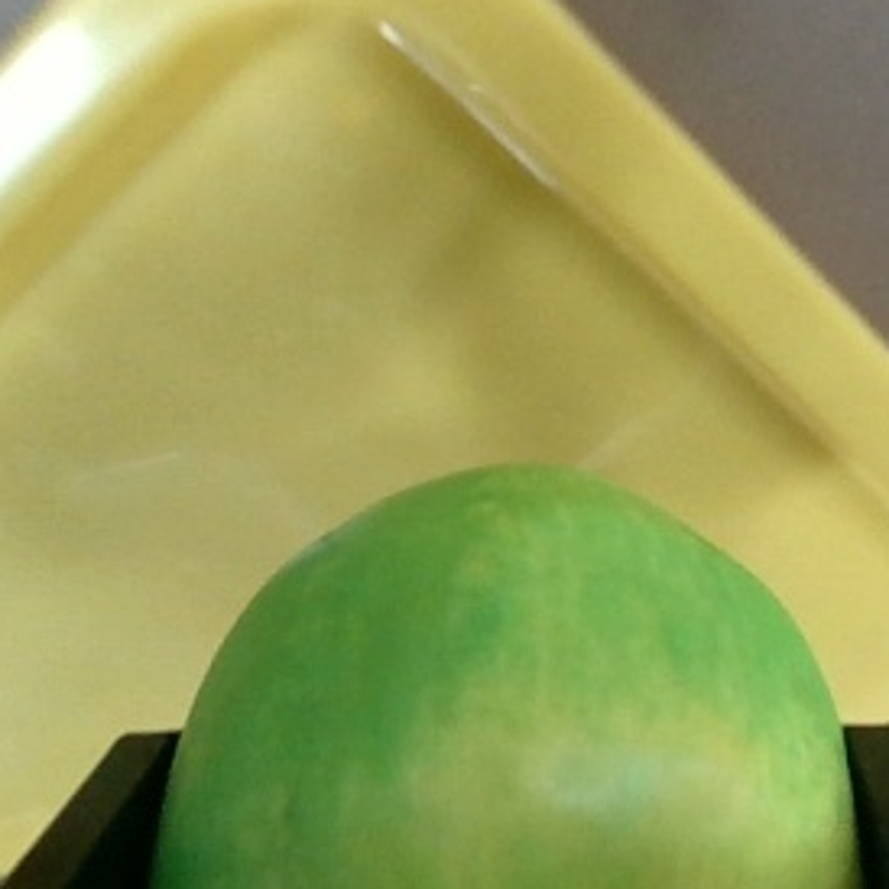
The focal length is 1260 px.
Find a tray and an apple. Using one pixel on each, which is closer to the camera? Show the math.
Tray: pixel (37, 465), depth ~ 21.3 cm
Apple: pixel (507, 786), depth ~ 11.0 cm
Depths: 11.0 < 21.3
Closer to the camera: apple
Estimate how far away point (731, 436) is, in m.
0.22
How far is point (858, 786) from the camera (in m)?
0.14
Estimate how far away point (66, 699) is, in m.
0.24
